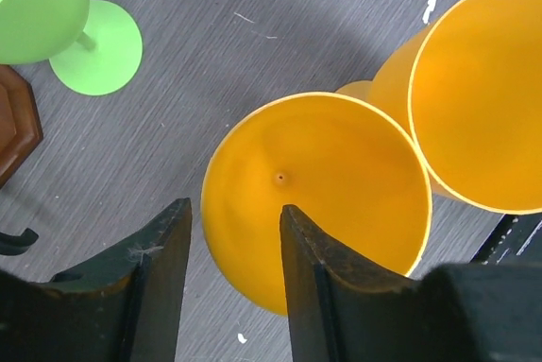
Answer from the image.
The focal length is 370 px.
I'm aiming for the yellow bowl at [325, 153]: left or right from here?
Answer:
Right.
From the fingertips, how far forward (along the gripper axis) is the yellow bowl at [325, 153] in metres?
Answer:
~0.048 metres.
